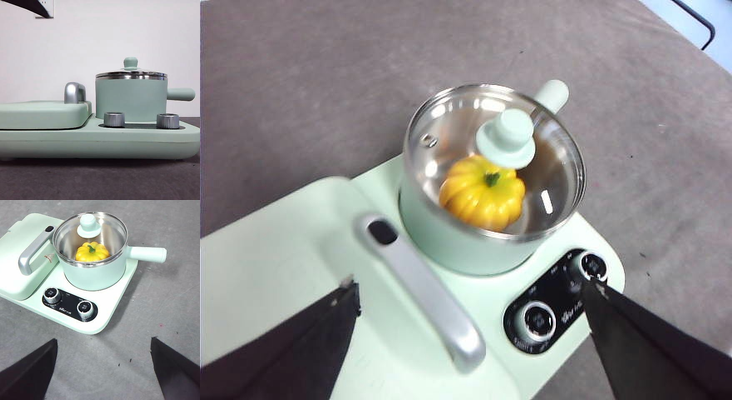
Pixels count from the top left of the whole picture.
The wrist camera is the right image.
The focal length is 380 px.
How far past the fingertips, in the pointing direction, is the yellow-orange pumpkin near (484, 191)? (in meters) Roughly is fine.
0.20m
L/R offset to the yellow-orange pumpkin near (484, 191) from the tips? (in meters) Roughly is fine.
right: 0.01m
